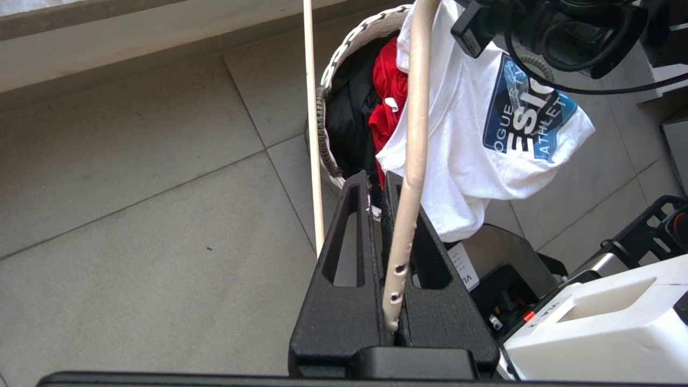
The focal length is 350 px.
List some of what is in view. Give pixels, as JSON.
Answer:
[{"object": "thin cream hanger", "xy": [410, 162]}]

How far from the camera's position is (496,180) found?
19.20 inches

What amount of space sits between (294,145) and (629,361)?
676 millimetres

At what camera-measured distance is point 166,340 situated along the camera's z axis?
0.688 metres

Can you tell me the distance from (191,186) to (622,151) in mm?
1399

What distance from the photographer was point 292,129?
0.810 meters

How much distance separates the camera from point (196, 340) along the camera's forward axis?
708mm

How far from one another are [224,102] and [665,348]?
0.780m

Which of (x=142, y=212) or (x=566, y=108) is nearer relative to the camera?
(x=566, y=108)

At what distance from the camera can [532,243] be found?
104.9 centimetres

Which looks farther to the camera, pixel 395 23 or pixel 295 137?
pixel 295 137

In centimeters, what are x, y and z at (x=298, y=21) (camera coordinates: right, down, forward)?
(-10.7, -39.9, 79.3)

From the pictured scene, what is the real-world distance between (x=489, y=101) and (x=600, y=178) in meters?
0.966

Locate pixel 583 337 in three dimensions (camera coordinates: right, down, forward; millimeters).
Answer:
(239, 141, 347)

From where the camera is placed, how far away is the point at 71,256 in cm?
64.0

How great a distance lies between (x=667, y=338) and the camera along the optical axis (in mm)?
283

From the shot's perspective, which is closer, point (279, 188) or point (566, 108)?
point (566, 108)

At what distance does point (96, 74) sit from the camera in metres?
0.634
